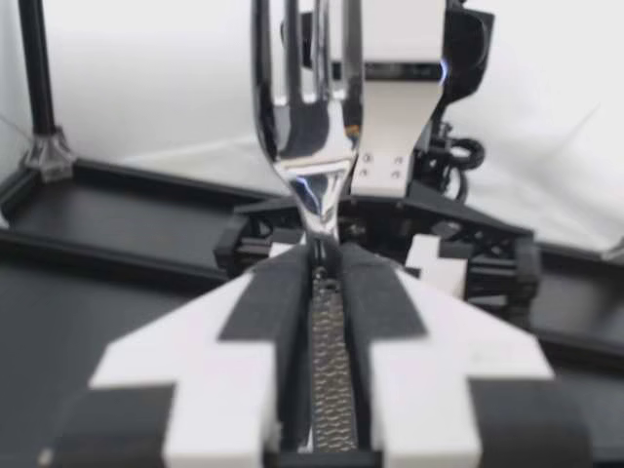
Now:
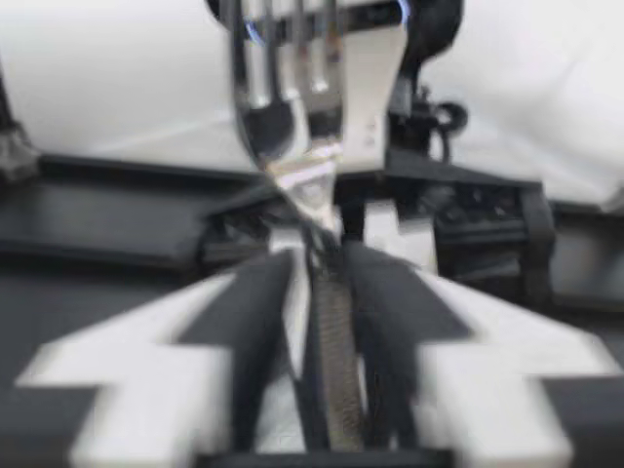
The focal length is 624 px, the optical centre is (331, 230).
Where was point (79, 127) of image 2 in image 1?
[114, 137]
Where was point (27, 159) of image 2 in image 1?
[64, 162]
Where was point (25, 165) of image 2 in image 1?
[61, 167]
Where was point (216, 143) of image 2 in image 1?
[242, 164]
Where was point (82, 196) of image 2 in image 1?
[113, 202]
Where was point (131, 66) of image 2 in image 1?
[169, 85]
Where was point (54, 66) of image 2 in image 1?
[97, 78]
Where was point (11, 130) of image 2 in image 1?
[51, 134]
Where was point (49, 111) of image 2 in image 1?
[87, 120]
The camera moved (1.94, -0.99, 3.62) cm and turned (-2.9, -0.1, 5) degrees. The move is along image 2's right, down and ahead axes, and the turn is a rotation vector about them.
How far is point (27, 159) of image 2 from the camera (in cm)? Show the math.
Same point in image 1: (64, 162)
Lens distortion: small
Without the rotation = (64, 162) rotated by (2.9, 0.1, -5) degrees = (57, 154)
Shift in x = 57 − 27 = 30 px
Pixels from centre = 57 − 331 = -274 px
Depth = (focal length × move right − pixels from centre × move ahead) / shift = (624 × 1.94 − (-274) × 3.62) / 30 = (1210.56 − (-991.88)) / 30 = 2202.44 / 30 = 73.4 cm
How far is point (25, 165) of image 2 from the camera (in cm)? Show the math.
Same point in image 1: (61, 167)
Lens distortion: small
Without the rotation = (61, 167) rotated by (2.9, 0.1, -5) degrees = (55, 159)
Shift in x = 55 − 25 = 30 px
Pixels from centre = 55 − 331 = -276 px
Depth = (focal length × move right − pixels from centre × move ahead) / shift = (624 × 1.94 − (-276) × 3.62) / 30 = (1210.56 − (-999.12)) / 30 = 2209.68 / 30 = 73.7 cm
